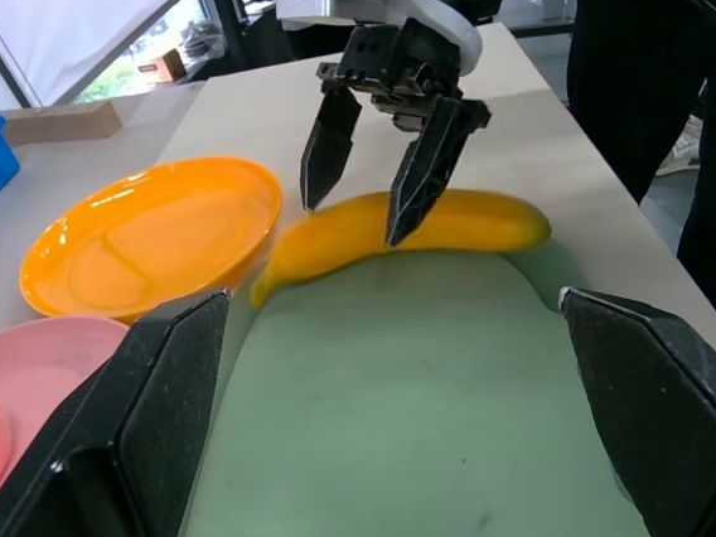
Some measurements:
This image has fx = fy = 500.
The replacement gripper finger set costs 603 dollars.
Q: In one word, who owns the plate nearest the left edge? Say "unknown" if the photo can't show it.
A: Unknown
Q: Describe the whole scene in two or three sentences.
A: A black robot gripper hangs above a yellow banana that lies by a smooth green object on a pale tabletop. An orange plate and part of a pink plate are on the left. Two more dark gripper fingers reach in from the sides, and someone in dark trousers stands in the background.
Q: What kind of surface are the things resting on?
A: A pale, whitish tabletop
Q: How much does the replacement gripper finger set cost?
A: 603 dollars
Q: What is the distance between the camera and the surface at <328, 160>? No need to be exact.
A: 31 centimeters
Q: please estimate depth for the surface at <454, 393>
No need to be exact.
A: 23 centimeters
Q: Give the depth of the surface at <107, 282> relative to the camera. No need to be exact.
A: 35 centimeters
Q: please estimate depth for the banana seen at <456, 222>
No need to be exact.
A: 28 centimeters
